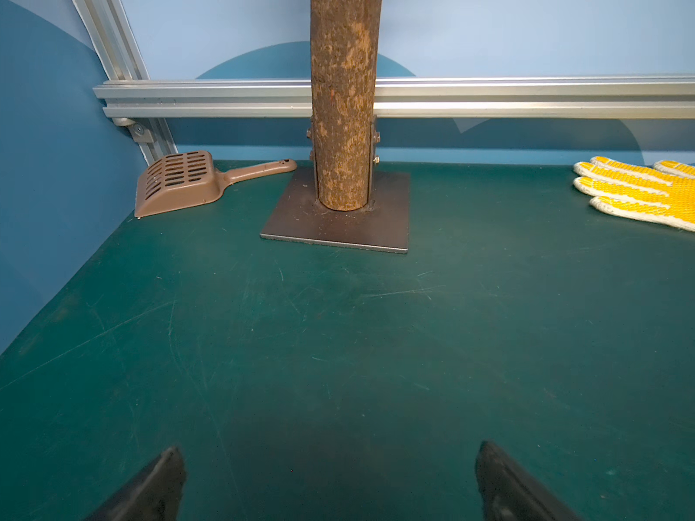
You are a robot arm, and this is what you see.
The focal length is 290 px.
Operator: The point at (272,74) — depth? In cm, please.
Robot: It's about 39 cm away.
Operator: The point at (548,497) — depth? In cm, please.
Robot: It's about 7 cm away.
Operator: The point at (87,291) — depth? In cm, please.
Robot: It's about 24 cm away.
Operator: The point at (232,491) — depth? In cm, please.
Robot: It's about 14 cm away.
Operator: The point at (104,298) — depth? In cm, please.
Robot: It's about 23 cm away.
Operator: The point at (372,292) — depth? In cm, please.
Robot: It's about 23 cm away.
